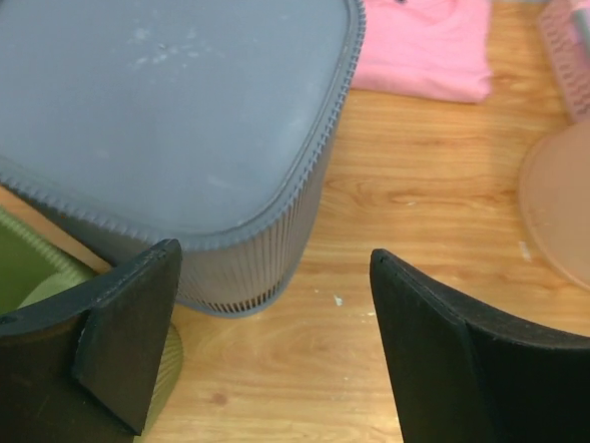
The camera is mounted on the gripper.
Q1. Follow the gripper's pointing line: does it get within 3 cm of the large container at (154, 101)?
A1. no

Q2. Determine if the end effector, advanced 20 cm along its pointing direction, would still be short of the large container at (154, 101).
A2. no

